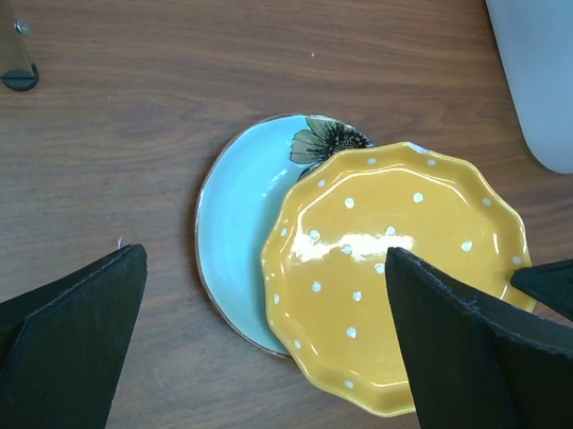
**The rack leg near column 3, row 37 within 300mm of the fingers' ends? Reply YES or NO.**
YES

